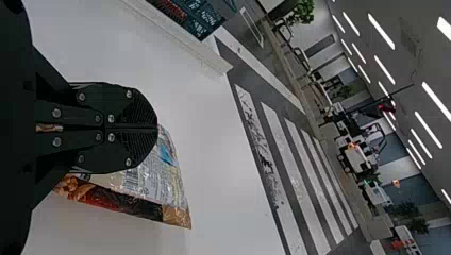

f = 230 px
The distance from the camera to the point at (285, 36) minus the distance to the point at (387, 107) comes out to 3.7 m.
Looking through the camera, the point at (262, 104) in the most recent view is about 3.6 m away.
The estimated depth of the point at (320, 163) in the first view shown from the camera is 5.1 m.
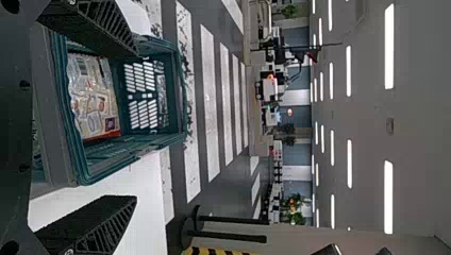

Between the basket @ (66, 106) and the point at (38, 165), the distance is 0.1 m.
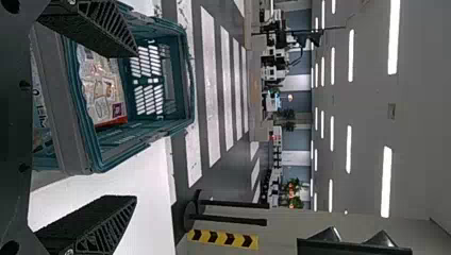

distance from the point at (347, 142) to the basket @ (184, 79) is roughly 6.7 m
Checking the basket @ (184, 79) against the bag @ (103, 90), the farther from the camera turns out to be the basket.
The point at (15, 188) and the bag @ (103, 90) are 0.3 m apart.
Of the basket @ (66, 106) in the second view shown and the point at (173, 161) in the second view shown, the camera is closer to the basket @ (66, 106) in the second view shown.
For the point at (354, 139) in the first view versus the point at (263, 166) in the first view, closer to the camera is the point at (263, 166) in the first view.
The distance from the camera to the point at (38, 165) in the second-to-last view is 0.3 m.
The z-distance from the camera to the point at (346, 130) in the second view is 6.3 m.
